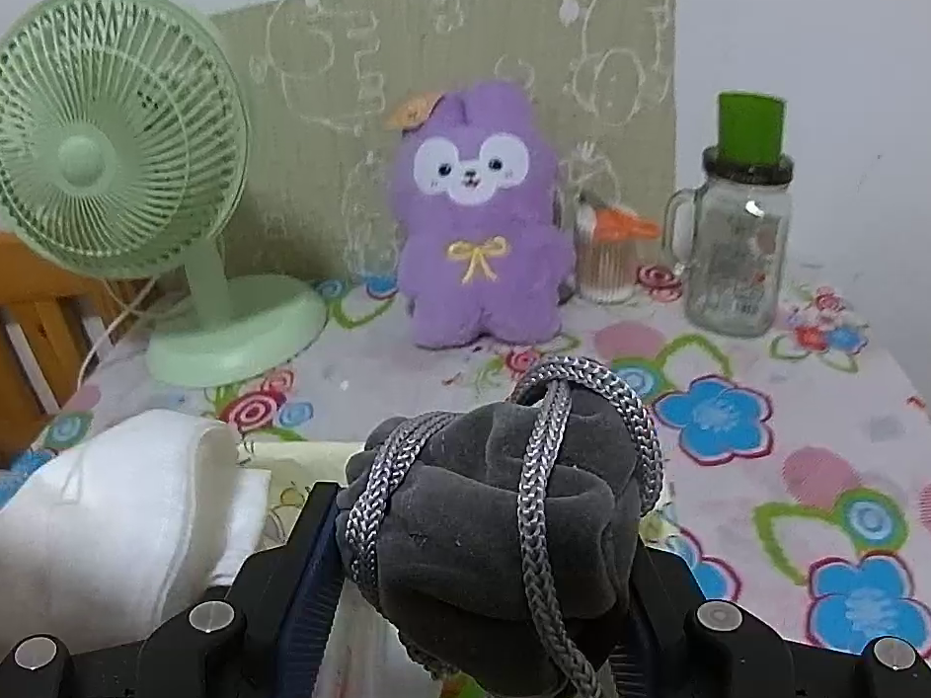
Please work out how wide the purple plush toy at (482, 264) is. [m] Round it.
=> The purple plush toy at (482, 264) has a width of 0.12m.
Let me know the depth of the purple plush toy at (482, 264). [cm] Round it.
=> Seen from the camera, the purple plush toy at (482, 264) lies at a depth of 45cm.
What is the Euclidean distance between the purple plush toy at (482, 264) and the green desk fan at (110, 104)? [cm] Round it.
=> The actual distance between the purple plush toy at (482, 264) and the green desk fan at (110, 104) is close to 29cm.
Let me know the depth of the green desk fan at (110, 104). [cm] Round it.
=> The green desk fan at (110, 104) appears at a camera distance of 31cm.
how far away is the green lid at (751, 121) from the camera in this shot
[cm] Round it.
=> The green lid at (751, 121) is at a depth of 37cm.
